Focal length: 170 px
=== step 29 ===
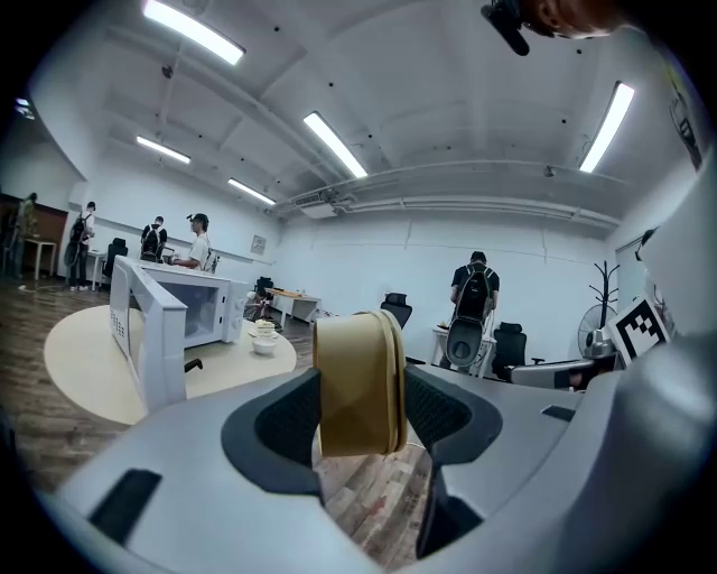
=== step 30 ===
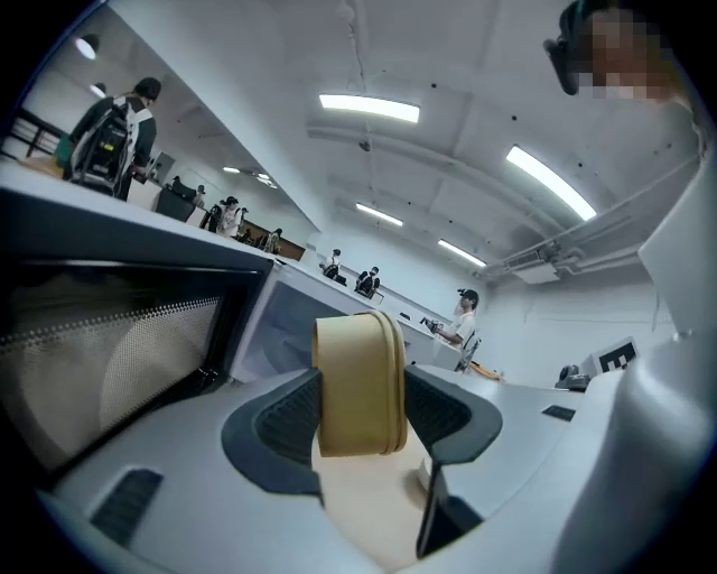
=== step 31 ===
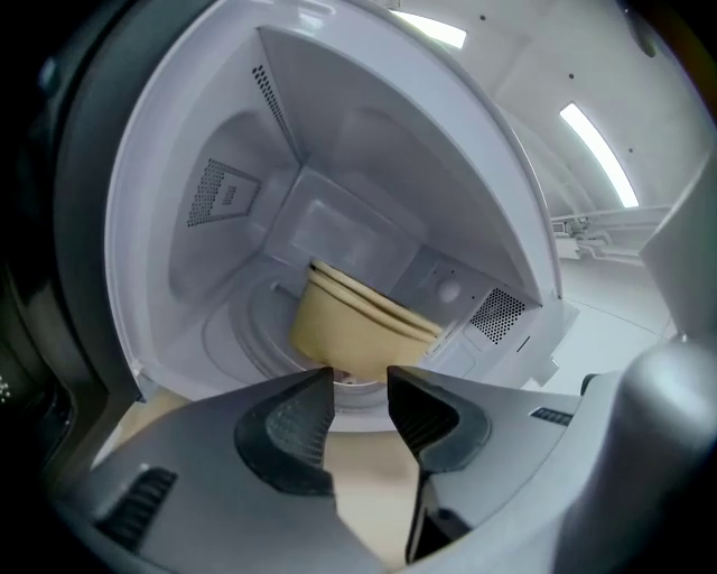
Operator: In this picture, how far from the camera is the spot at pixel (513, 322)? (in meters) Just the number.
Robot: 0.15
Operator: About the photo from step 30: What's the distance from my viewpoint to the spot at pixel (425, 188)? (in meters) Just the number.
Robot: 3.03
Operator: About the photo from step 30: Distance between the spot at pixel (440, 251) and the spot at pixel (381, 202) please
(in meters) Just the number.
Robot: 2.18
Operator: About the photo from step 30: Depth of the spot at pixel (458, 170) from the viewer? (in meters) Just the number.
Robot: 2.20
